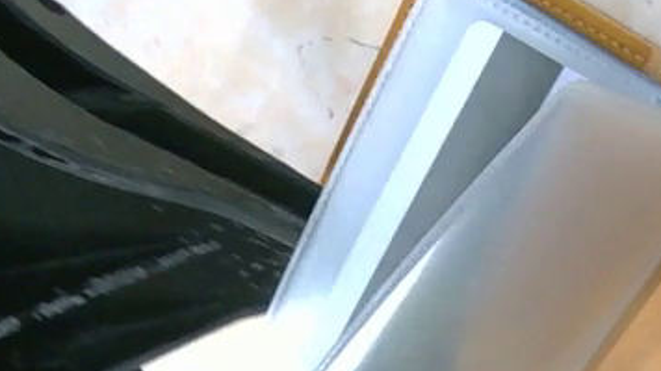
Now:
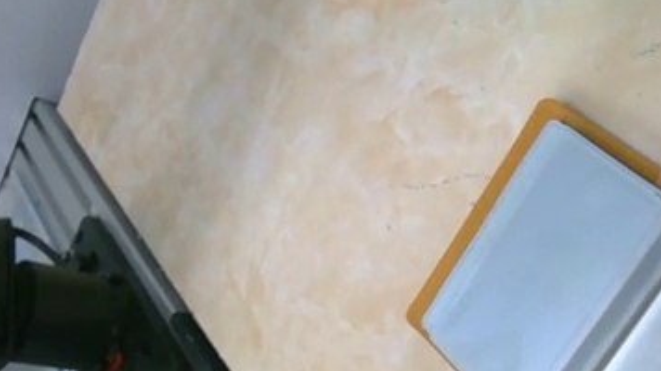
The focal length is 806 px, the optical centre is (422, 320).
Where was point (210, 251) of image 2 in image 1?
hidden
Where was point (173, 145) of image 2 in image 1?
out of view
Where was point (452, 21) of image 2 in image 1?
out of view
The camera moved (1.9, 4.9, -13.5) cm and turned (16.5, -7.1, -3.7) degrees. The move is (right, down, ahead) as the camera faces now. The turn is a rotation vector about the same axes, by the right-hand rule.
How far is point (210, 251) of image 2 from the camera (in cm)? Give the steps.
Match in image 1: hidden, so can't triangulate
Depth by eye ≈ 46.5 cm
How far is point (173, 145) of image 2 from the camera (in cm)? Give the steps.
Match in image 1: out of view, so can't triangulate
Depth by eye ≈ 51.8 cm
